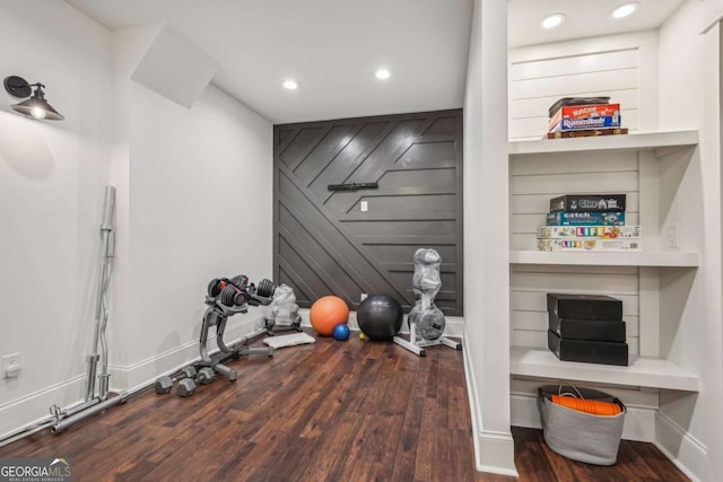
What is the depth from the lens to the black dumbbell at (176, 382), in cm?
253.1
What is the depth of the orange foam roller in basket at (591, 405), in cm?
174.0
